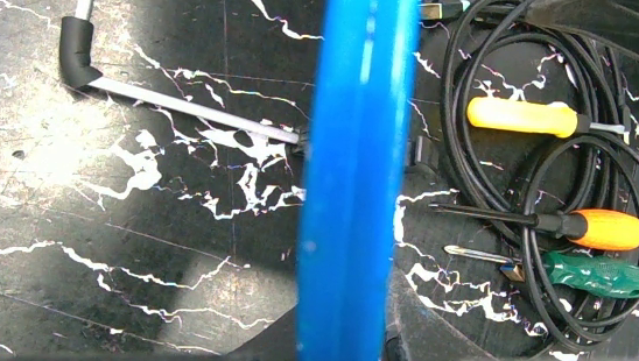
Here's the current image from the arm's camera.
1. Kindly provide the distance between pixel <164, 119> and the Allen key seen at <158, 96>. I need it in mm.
10 millimetres
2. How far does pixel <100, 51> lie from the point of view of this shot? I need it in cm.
21.5 centimetres
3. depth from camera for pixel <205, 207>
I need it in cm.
22.8 centimetres
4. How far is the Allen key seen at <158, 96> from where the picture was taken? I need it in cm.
22.2 centimetres
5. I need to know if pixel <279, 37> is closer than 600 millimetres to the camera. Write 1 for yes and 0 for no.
1
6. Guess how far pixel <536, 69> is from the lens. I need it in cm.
32.6 centimetres
